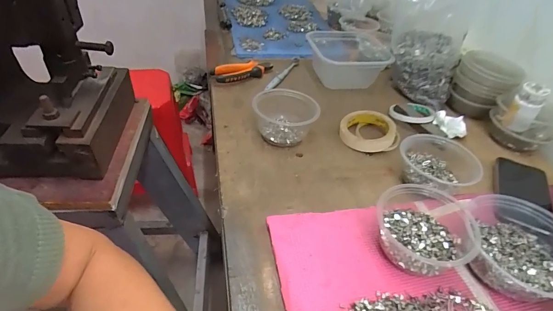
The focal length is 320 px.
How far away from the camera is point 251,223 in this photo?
0.445 m

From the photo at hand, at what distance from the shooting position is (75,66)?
1.650ft

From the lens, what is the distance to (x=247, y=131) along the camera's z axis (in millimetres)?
594

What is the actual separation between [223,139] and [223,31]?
0.461 meters

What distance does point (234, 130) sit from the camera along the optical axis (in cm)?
59.7

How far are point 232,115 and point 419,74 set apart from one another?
0.405 m

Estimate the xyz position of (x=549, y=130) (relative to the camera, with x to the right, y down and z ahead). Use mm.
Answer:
(488, -45, 580)

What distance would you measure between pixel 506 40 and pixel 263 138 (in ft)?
2.453

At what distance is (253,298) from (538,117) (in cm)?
58.0

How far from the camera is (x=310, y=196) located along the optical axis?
493mm

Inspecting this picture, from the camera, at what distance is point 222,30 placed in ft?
2.956

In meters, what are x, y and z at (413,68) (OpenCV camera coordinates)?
(0.291, -0.185, 0.689)

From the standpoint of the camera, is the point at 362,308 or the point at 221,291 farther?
the point at 221,291

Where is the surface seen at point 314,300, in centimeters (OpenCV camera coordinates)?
(4.3, 16.1, 36.1)

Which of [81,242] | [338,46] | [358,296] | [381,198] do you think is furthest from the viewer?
[338,46]

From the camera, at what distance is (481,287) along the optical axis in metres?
0.388

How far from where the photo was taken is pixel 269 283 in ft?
1.254

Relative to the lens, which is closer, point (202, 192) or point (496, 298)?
point (496, 298)

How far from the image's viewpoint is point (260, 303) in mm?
363

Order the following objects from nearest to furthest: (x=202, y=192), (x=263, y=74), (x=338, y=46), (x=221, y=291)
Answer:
(x=263, y=74)
(x=338, y=46)
(x=221, y=291)
(x=202, y=192)

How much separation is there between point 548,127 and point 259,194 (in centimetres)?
53.1

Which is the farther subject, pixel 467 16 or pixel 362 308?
pixel 467 16

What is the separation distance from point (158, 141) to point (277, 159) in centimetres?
36.1
